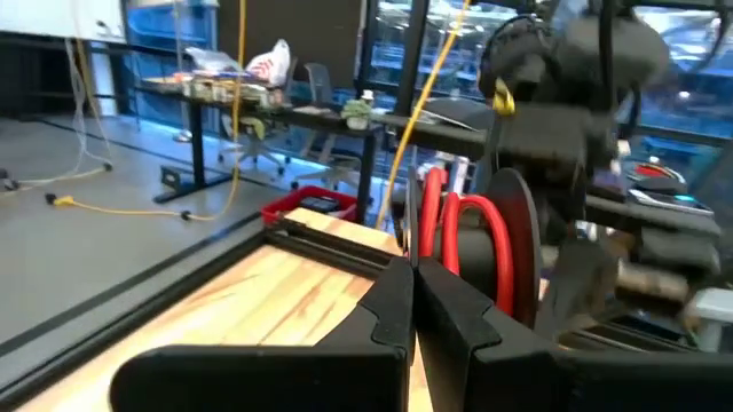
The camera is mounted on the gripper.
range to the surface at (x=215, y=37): 3882 millimeters
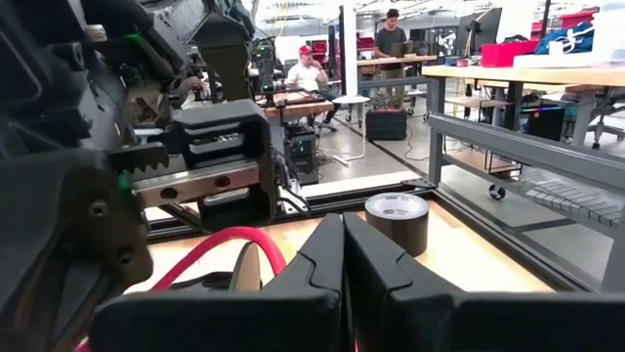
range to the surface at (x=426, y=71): 1934 millimeters
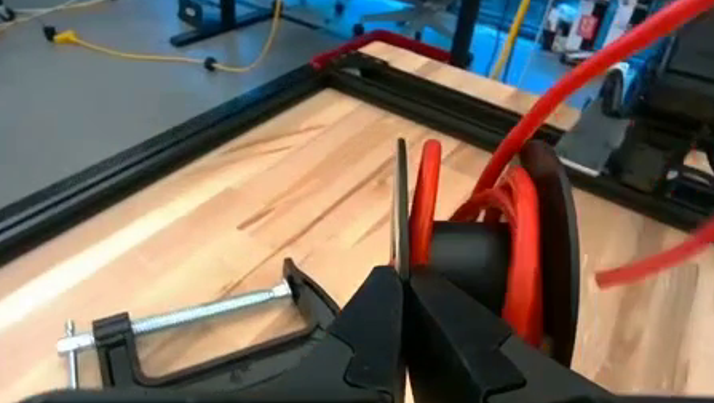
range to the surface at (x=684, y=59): 426 millimeters
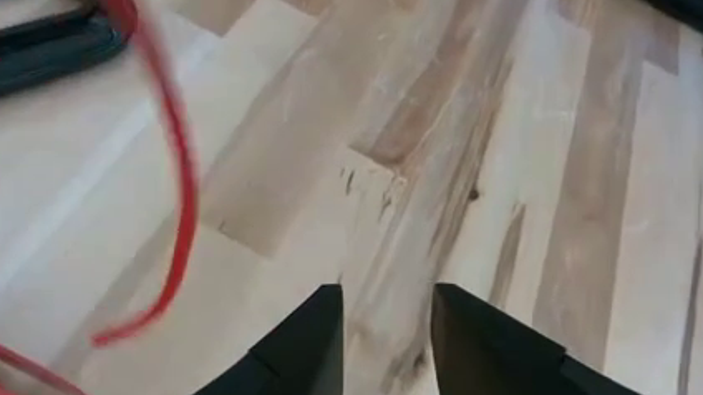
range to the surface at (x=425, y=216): 290 millimeters
